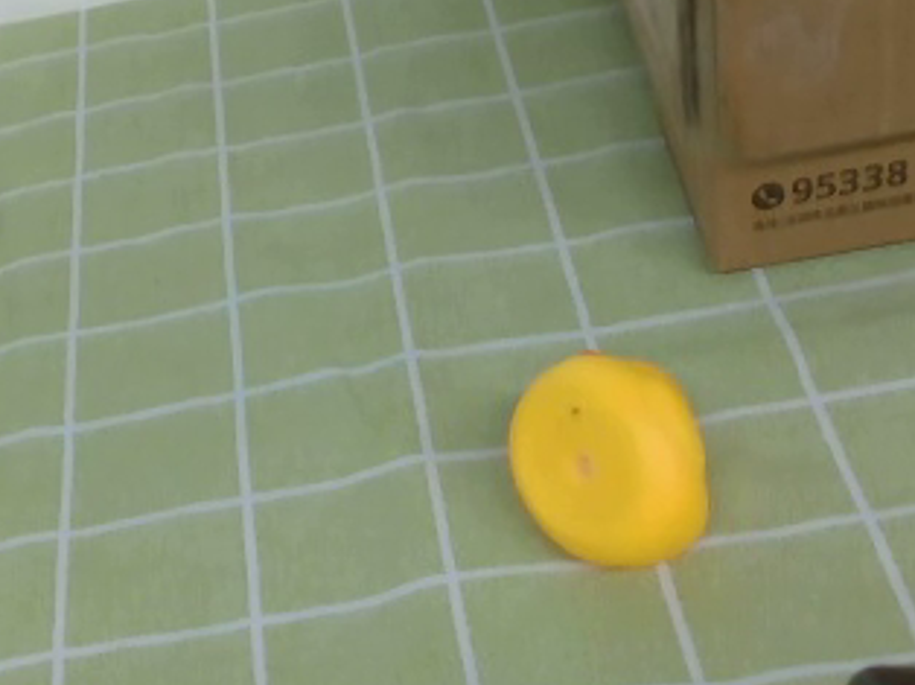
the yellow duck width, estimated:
4.8 cm
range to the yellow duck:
41.0 cm
